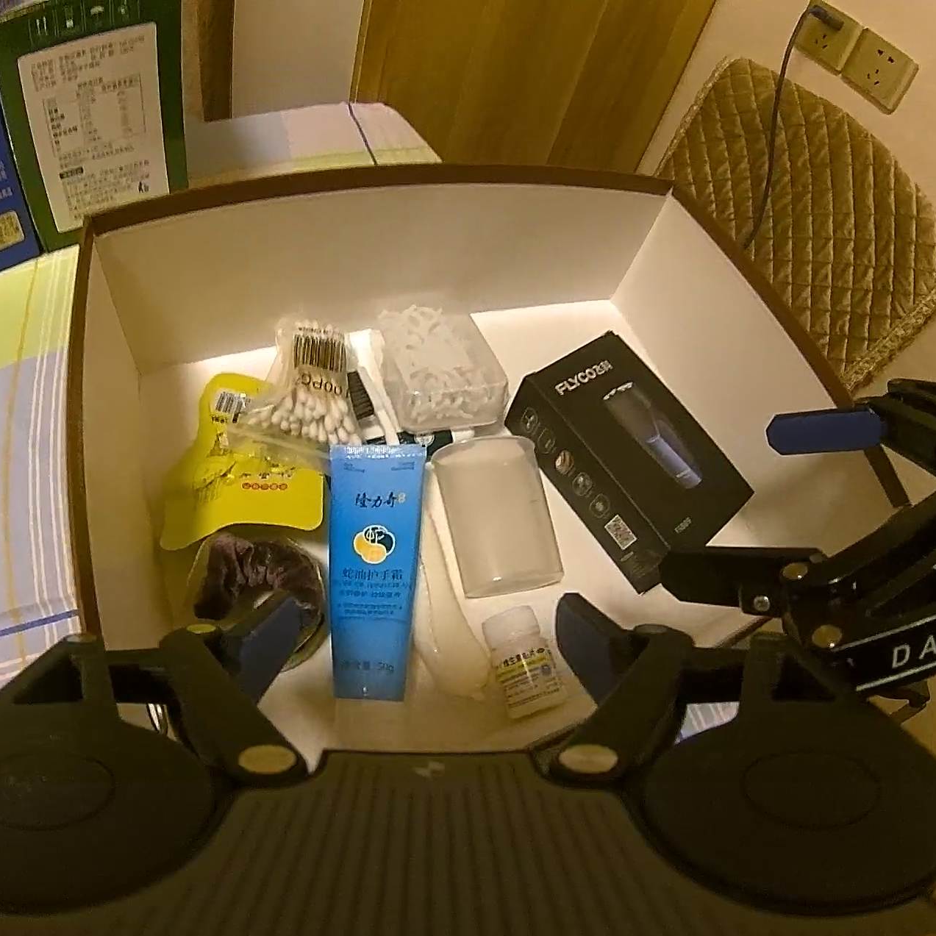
Looking from the camera, should the label 'the small white bottle @ (526, 662) is on the right of the dark scrunchie' be rejected?
no

If this image were projected onto a see-through screen, is the black shaver box @ (632, 456) on the right or left for viewers on the projector's side?
right

To tow the small white bottle @ (526, 662) over to the blue hand cream tube, which way should the robot drag it, left or right?
left

